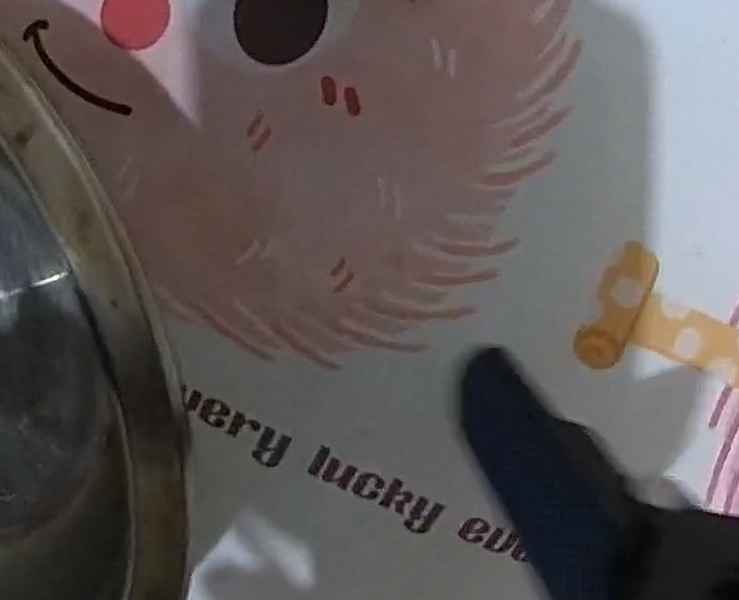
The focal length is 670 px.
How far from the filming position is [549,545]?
97mm

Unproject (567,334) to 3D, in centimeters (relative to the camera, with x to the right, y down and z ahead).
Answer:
(4.1, 0.8, 13.3)

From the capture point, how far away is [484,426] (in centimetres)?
11.7

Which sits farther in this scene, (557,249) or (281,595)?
(281,595)

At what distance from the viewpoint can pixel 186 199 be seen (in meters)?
0.131

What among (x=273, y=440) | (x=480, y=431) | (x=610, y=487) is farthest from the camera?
(x=273, y=440)

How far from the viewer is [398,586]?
0.151 metres

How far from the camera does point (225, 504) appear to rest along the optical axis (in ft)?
0.487

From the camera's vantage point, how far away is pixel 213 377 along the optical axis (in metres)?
0.141

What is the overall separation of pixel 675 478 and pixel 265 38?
5.20 inches

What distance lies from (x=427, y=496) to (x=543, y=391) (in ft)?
0.109

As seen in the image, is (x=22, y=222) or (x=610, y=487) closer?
(x=610, y=487)

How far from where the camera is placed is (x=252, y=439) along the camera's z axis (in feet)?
0.472

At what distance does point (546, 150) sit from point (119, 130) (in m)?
0.087

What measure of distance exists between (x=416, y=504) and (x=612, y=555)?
2.63 inches

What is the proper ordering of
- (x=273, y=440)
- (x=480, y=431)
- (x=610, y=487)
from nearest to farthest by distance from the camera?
(x=610, y=487) < (x=480, y=431) < (x=273, y=440)

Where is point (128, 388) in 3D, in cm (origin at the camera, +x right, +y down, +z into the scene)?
(-3.0, 1.2, 8.2)

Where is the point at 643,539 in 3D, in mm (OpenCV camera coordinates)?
(38, 33, 82)

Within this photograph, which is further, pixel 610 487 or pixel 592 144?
pixel 592 144

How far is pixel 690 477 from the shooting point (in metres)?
0.140

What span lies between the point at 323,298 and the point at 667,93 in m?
0.081

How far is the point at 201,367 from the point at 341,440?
3.4cm

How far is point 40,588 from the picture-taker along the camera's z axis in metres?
0.138
